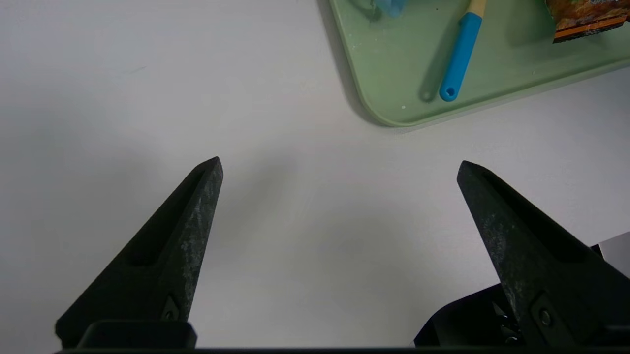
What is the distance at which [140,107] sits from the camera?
8.67 inches

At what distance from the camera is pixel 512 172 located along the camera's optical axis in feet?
0.854

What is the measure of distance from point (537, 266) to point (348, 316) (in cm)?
18.0

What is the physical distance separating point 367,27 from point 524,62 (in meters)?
0.137

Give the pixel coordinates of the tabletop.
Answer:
(296, 236)

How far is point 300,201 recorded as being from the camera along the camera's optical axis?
9.21 inches

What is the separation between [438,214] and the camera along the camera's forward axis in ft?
0.819

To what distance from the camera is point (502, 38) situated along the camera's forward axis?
0.853 ft

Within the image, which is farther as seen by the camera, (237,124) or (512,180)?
(512,180)

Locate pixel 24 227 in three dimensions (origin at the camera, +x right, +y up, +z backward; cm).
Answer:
(-19.1, -3.2, -20.7)

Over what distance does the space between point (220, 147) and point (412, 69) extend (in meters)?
0.159

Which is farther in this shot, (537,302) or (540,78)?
(540,78)

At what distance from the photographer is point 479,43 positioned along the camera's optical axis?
25.7 centimetres

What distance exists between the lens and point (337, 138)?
0.787 ft

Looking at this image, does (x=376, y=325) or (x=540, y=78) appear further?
(x=540, y=78)

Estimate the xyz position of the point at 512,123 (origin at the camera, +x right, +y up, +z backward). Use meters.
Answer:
(0.165, 0.047, -0.262)

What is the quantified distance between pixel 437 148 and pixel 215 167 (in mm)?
191

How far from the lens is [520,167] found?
262 mm
